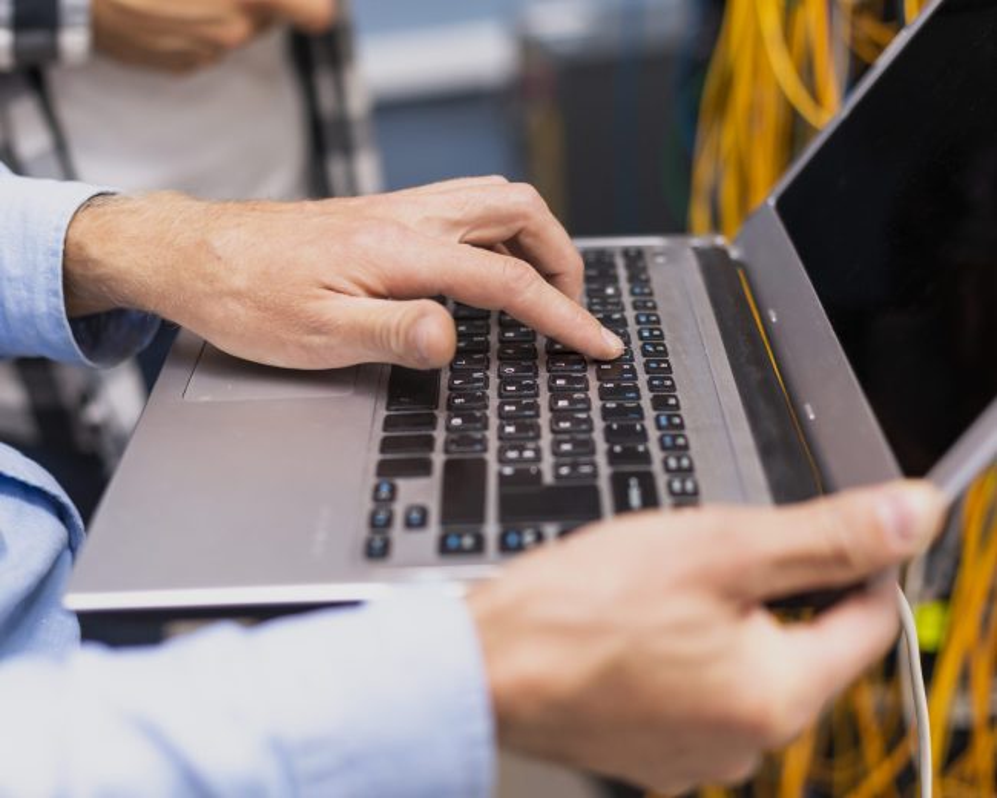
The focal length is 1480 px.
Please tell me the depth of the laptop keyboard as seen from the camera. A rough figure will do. Roughly 22 inches from the viewpoint.
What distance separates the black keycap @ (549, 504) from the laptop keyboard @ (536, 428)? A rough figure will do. 2 inches
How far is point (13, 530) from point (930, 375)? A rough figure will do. Roughly 14 inches.
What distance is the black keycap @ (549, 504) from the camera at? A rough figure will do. That's 21 inches.
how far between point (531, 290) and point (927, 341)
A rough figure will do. Looks like 6 inches.
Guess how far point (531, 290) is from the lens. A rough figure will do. That's 23 inches.
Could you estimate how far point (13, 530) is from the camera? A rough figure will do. 22 inches or so.
